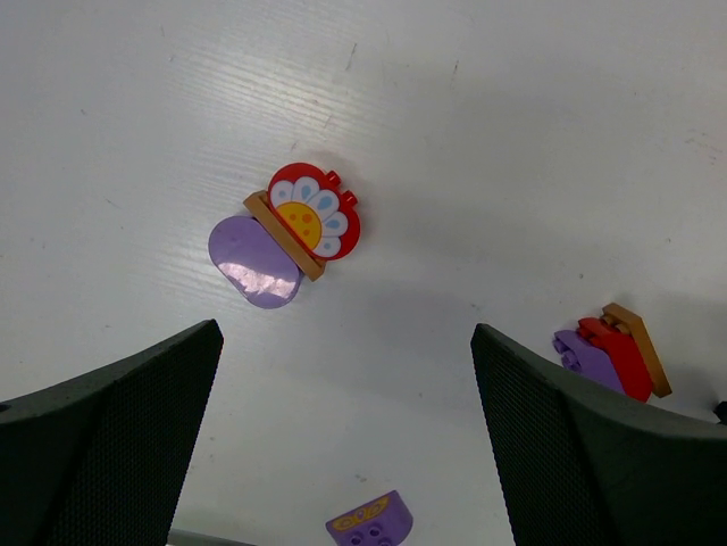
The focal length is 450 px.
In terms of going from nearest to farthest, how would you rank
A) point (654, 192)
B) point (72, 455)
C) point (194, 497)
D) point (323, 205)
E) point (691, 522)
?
point (691, 522) < point (72, 455) < point (323, 205) < point (654, 192) < point (194, 497)

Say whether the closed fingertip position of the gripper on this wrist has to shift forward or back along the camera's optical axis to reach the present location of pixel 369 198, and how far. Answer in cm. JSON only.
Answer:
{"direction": "forward", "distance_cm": 14.4}

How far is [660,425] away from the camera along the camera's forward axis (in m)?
0.07

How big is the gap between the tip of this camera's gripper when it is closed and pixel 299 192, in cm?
13.4

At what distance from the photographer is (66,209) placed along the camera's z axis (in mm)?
291

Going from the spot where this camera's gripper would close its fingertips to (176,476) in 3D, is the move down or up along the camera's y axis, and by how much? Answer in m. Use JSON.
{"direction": "down", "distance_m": 0.035}

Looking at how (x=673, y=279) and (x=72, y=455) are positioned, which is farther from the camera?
(x=673, y=279)

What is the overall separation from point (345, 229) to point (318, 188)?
0.095ft

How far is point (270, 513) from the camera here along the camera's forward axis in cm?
35.3

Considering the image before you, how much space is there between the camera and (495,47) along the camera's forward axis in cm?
27.2

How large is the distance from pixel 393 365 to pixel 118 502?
0.805ft

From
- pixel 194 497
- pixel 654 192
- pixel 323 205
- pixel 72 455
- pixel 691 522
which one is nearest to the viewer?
pixel 691 522

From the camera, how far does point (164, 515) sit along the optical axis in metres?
0.11

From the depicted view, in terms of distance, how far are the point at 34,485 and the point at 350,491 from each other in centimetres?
31.7

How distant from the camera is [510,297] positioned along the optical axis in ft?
1.02

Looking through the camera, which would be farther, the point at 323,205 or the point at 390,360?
the point at 390,360

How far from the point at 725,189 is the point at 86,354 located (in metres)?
0.46

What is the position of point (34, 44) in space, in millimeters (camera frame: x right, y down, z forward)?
(-198, -140, 267)

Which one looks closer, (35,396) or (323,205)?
(35,396)

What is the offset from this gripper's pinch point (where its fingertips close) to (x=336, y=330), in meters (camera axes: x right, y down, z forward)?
(-0.012, 0.021, 0.166)

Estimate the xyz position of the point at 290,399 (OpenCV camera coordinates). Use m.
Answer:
(-0.053, 0.092, 0.329)

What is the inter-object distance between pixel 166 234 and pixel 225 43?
0.415 ft

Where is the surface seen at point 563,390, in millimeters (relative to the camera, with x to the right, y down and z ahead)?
(40, 23, 88)

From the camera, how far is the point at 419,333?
0.32 metres

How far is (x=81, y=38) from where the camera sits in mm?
266

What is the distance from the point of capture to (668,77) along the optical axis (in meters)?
0.28

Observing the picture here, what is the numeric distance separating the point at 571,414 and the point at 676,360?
0.32 metres
